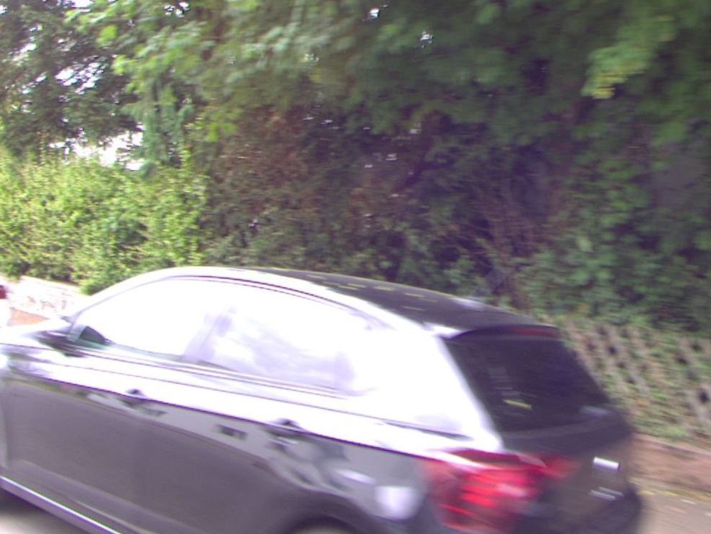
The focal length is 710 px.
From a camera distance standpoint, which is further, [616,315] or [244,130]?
[244,130]

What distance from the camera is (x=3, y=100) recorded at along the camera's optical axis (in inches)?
469

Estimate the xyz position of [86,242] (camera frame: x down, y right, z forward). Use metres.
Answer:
(-0.29, -3.37, 9.73)

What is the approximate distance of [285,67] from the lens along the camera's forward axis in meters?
5.76

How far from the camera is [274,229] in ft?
26.2

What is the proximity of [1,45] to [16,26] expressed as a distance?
0.30 meters

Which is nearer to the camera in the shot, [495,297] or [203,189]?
[495,297]

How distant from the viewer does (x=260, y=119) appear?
7980 millimetres

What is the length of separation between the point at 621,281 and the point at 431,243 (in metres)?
1.99

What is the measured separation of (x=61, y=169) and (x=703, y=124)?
8.51 m

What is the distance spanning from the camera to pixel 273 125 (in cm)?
781

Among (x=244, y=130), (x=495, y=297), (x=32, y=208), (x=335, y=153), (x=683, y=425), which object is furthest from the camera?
(x=32, y=208)

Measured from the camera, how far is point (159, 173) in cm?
887

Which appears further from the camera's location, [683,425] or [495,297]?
[495,297]

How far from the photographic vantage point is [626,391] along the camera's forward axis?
213 inches

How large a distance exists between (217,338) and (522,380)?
1.52 m

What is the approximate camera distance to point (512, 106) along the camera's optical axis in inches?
231

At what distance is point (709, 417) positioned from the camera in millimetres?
5034

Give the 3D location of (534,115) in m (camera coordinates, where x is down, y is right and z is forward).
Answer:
(-1.22, 1.50, 5.85)

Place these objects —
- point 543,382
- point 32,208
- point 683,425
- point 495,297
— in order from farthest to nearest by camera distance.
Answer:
point 32,208 > point 495,297 > point 683,425 > point 543,382

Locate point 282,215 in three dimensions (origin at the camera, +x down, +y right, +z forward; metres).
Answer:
(-0.52, -0.76, 7.86)

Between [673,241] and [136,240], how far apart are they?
6743mm

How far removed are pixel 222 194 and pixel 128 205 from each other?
1.55 m
